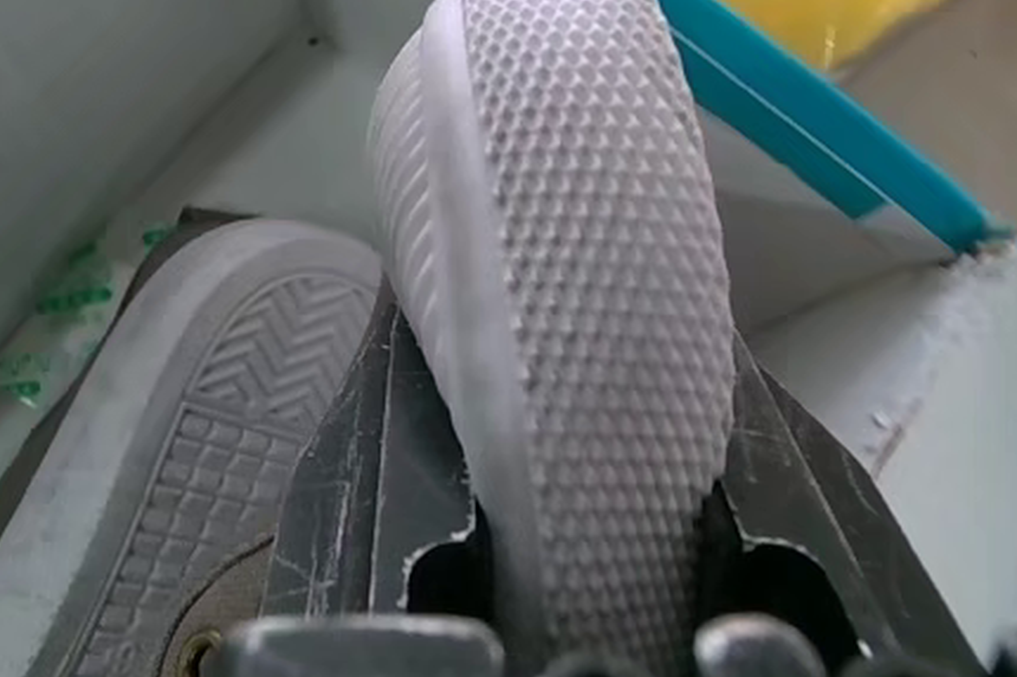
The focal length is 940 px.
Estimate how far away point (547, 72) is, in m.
0.07
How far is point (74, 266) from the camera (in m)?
0.18
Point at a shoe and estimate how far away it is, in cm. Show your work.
Location: (556, 266)
Endpoints: (420, 342), (728, 291)
Size in the image = sqrt((728 - 420)^2 + (342 - 291)^2) = 312 px
Actual size: about 2.2 cm
Depth = focal length * actual size / size in the image = 940 * 2.2 / 312 = 6.6 cm
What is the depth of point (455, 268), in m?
0.07
